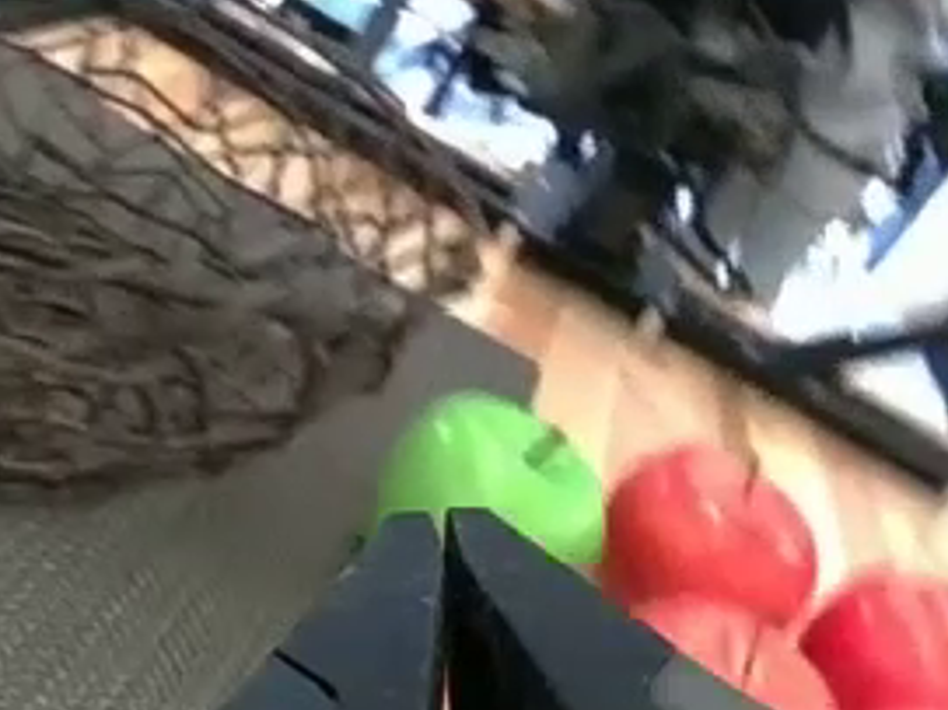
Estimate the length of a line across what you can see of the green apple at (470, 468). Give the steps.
Physical size ~ 7.2 cm
Opposite edges: (391, 456), (602, 488)
Apparent size = sqrt((602 - 391)**2 + (488 - 456)**2) = 213 px
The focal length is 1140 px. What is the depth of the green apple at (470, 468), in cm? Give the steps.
Depth = focal length * physical size / apparent size = 1140 * 7.2 / 213 = 38.5 cm
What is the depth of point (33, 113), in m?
0.539
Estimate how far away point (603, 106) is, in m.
0.561
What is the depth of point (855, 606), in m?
0.413
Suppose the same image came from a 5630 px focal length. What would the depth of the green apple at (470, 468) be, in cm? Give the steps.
Depth = focal length * physical size / apparent size = 5630 * 7.2 / 213 = 190.3 cm
